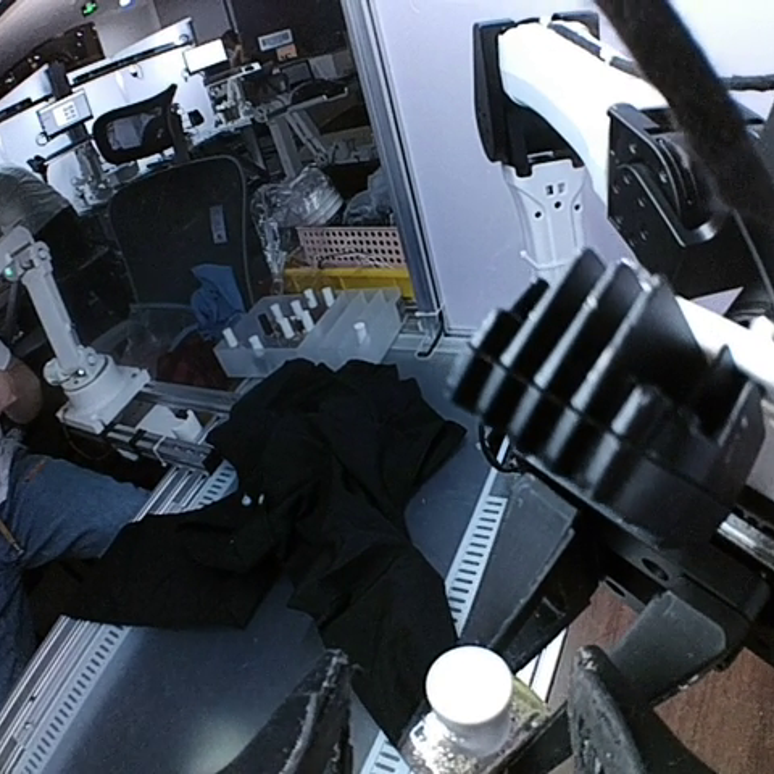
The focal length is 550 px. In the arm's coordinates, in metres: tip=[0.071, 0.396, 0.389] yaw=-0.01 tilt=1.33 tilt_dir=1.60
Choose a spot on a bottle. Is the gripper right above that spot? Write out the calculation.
Bottle: at (482, 716)
Where the gripper would land: (461, 676)
Offset right in the image ≈ 0.004 m
Offset up in the image ≈ -0.009 m
Image right, in the arm's axes = (cos(yaw), sin(yaw)) = (cos(-0.01), sin(-0.01)) = (1.000, -0.010)
Image up, in the arm's axes = (-sin(yaw), cos(yaw)) = (0.010, 1.000)
Move = offset right × image right + offset up × image up = 0.004 × (1.000, -0.010) + (-0.009) × (0.010, 1.000) = (0.004, -0.009) m
Target = tip + move = (0.071, 0.396) + (0.004, -0.009) = (0.075, 0.387) m
Distance to move = √(0.004² + (-0.009)²) = 0.010 m
Lined up (within 0.02 m)? 0.010 < 0.02, so yes
